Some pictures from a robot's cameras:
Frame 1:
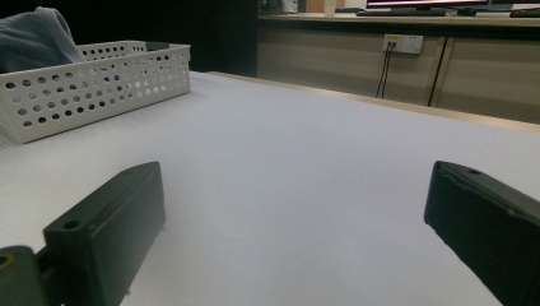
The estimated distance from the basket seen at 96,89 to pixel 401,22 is 130cm.
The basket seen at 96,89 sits 38cm from the camera.
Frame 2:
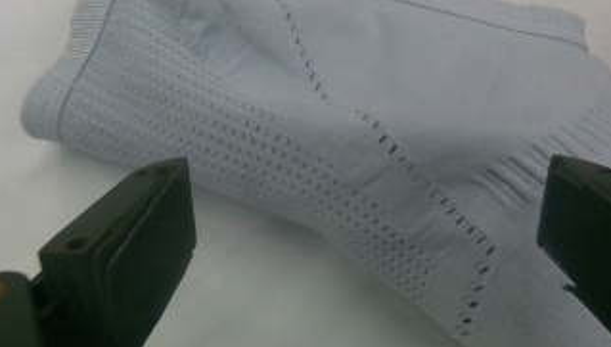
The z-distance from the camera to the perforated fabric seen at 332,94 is 13cm.
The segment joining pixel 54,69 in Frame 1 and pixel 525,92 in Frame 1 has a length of 157cm.
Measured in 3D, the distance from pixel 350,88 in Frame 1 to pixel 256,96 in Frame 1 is 120cm.
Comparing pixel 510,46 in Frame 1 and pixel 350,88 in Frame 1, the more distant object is pixel 350,88 in Frame 1.
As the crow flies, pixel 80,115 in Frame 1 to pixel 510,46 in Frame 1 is 149cm.
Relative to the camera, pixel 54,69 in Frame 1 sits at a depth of 33cm.
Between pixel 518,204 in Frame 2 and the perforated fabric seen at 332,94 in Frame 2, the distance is 6cm.
